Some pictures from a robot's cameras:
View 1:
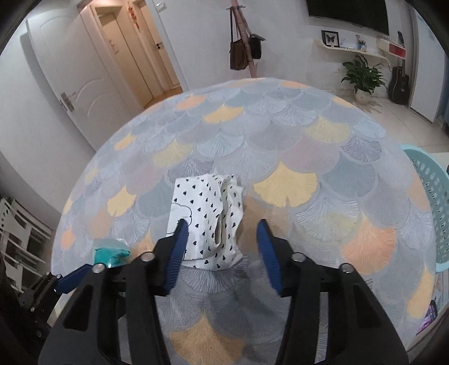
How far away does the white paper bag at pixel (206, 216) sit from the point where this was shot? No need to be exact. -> 141 mm
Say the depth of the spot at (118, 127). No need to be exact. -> 1536 mm
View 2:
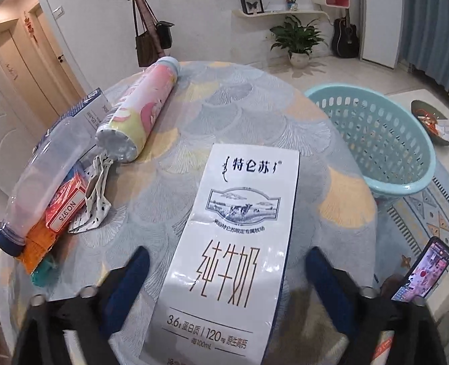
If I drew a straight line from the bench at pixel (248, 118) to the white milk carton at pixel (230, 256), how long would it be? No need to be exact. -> 138 mm
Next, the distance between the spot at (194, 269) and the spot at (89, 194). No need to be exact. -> 137 mm
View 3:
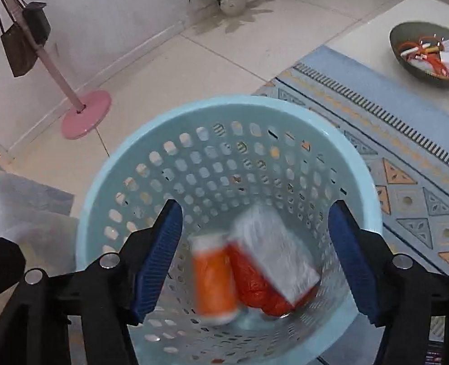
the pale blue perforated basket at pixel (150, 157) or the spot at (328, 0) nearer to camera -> the pale blue perforated basket at pixel (150, 157)
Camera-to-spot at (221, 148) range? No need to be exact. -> 330 mm
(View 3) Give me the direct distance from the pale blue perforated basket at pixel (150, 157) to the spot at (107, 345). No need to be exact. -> 273 mm
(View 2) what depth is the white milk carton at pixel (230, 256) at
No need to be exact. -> 89 mm
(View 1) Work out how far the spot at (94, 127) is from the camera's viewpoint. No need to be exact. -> 1178 mm
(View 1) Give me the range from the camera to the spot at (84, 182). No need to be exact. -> 260 mm
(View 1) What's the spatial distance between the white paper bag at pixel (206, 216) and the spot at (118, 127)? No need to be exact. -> 1893 mm
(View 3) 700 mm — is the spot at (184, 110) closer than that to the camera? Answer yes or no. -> yes
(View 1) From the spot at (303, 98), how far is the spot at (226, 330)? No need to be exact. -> 282 mm
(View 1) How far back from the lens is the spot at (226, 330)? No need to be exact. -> 88 mm
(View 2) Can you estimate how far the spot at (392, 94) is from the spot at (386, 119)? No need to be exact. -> 1708 mm
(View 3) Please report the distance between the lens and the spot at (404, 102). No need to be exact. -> 505 mm
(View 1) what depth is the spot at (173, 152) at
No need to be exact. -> 215 mm
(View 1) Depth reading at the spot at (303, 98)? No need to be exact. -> 212 mm
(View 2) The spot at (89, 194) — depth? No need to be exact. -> 161 mm
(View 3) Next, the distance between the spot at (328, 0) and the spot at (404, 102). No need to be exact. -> 1497 mm
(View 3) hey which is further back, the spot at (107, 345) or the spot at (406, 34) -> the spot at (406, 34)
